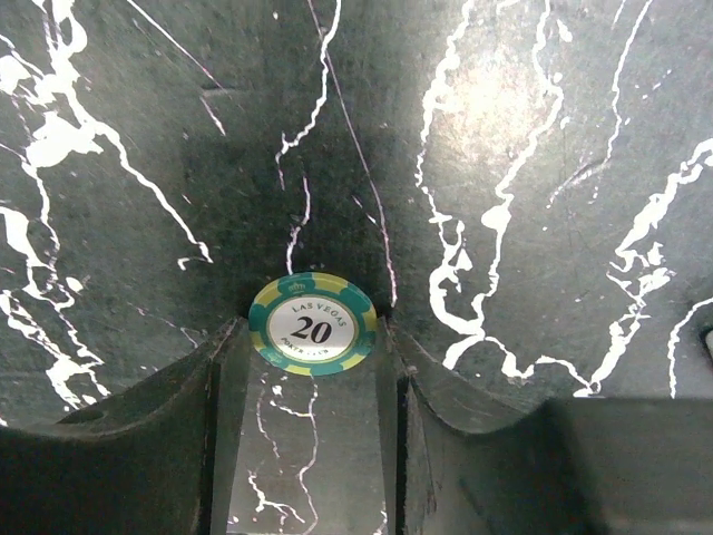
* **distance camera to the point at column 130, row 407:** 77 mm
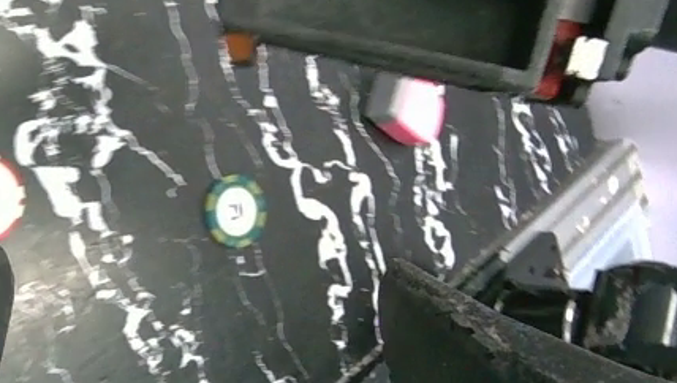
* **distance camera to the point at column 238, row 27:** 177 mm
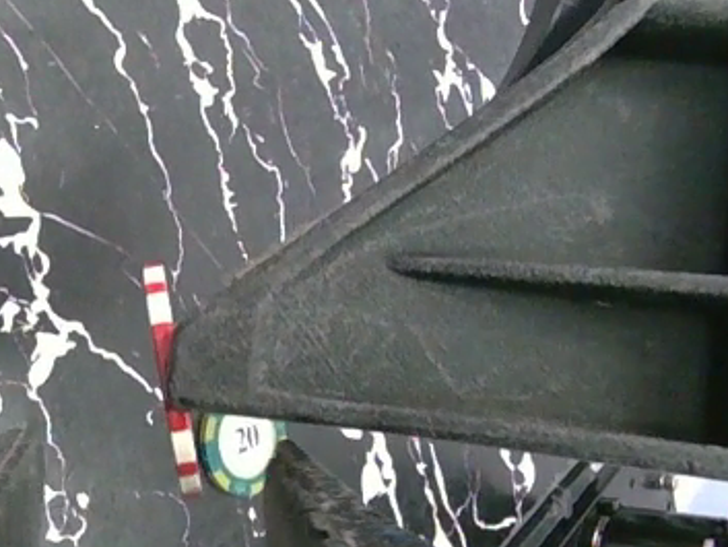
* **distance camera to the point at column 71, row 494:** 247 mm
